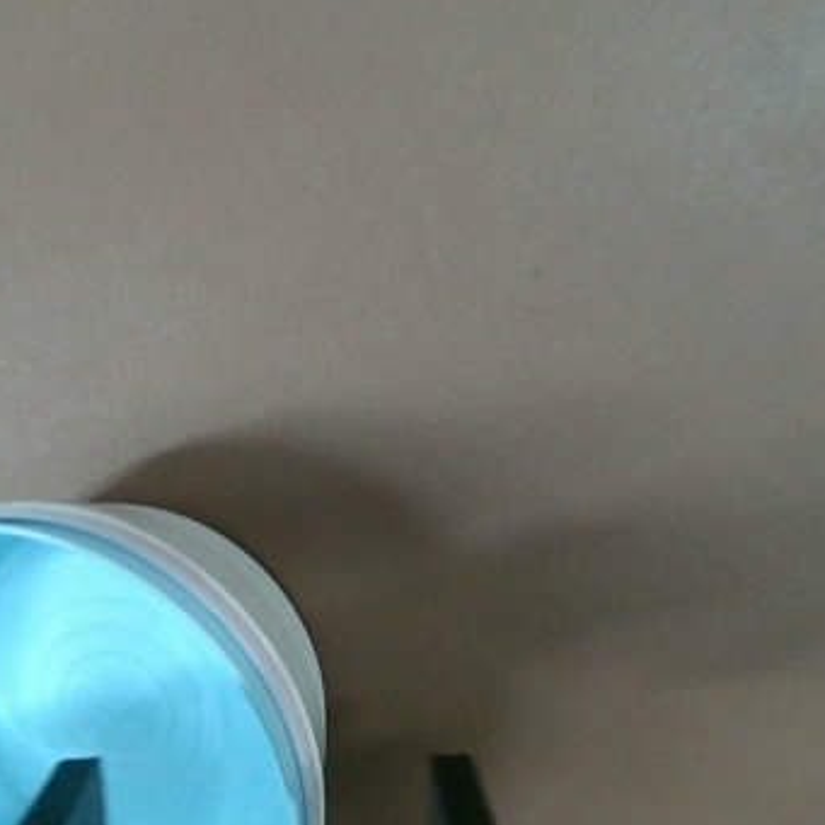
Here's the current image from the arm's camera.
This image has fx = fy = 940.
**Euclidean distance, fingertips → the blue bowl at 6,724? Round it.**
4 inches.

